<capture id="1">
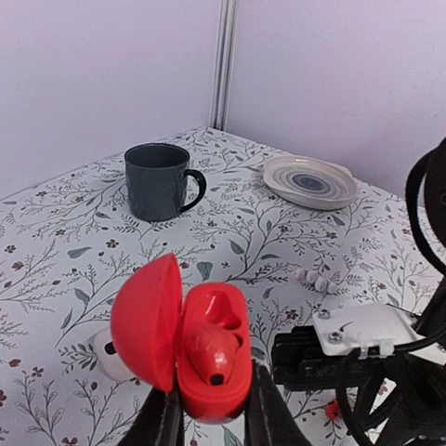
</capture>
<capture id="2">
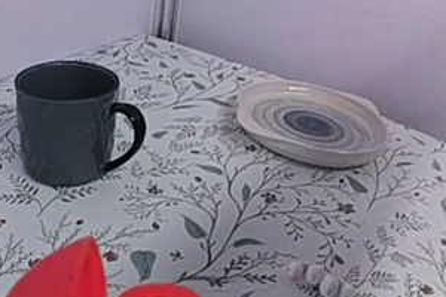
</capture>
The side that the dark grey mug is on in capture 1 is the left.
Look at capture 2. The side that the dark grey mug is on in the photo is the left.
